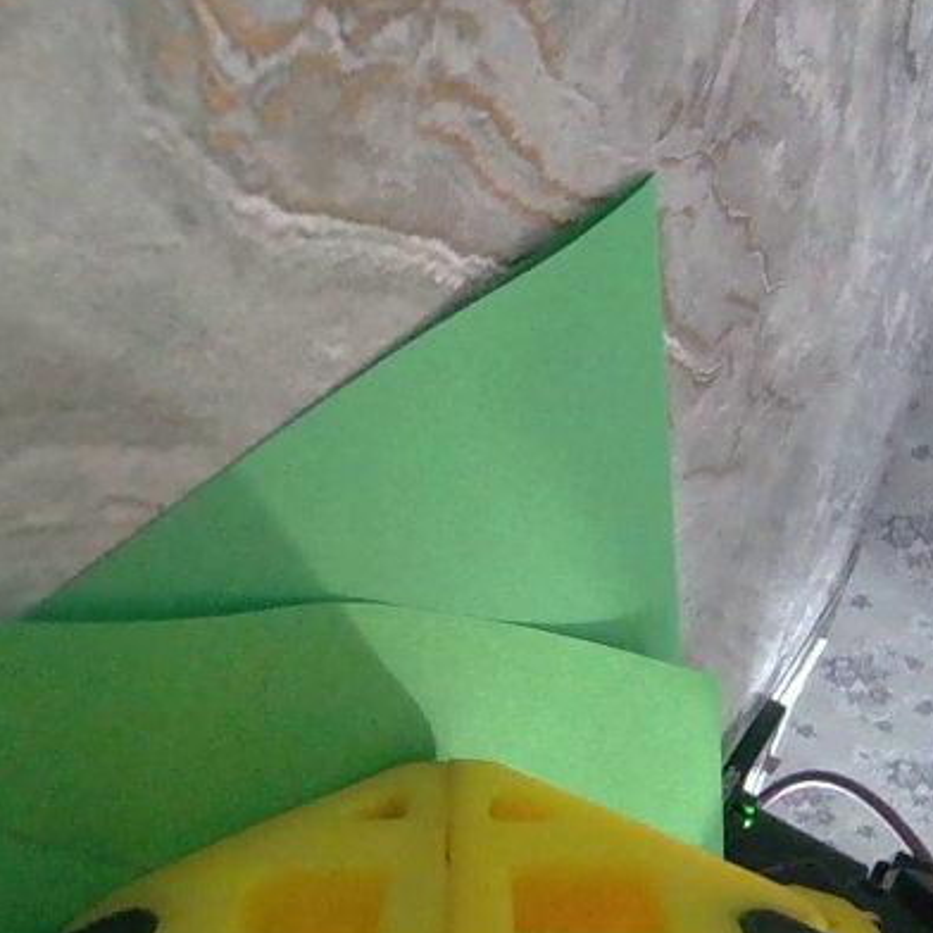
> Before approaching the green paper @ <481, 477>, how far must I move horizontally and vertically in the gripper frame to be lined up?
The alignment correction needed for the green paper @ <481, 477> in the gripper's own frame is 0.003 metres to the right and 0.035 metres up.
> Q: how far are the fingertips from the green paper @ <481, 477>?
The fingertips are 0.035 metres from the green paper @ <481, 477>.
